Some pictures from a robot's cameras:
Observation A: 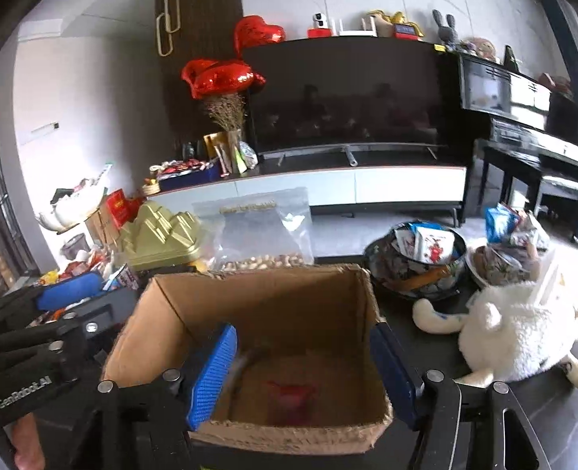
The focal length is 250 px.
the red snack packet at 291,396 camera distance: 24 centimetres.
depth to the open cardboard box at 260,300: 26 centimetres.
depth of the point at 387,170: 118 centimetres.
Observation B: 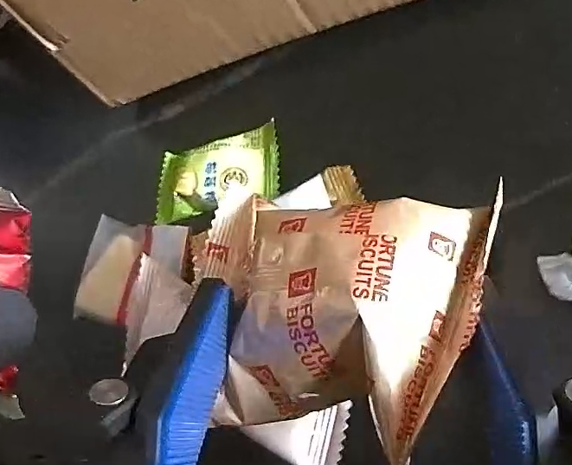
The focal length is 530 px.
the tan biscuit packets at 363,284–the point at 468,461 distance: 6 centimetres.
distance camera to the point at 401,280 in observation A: 35 centimetres.
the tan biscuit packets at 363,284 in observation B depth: 10 centimetres.
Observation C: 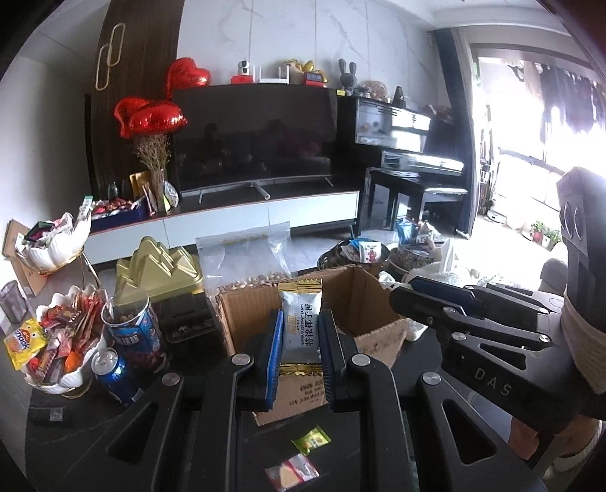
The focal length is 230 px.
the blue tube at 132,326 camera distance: 27 centimetres.
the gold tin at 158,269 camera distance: 39 centimetres.
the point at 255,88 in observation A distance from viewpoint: 129 centimetres.
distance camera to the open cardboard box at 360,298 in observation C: 39 centimetres.
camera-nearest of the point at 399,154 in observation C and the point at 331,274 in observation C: The point at 331,274 in observation C.
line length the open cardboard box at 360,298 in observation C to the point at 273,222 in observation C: 112 centimetres.
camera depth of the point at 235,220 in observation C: 133 centimetres.
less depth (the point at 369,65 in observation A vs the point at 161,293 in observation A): The point at 161,293 in observation A.
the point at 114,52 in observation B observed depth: 19 centimetres.
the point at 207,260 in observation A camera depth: 44 centimetres.
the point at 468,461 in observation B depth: 12 centimetres.
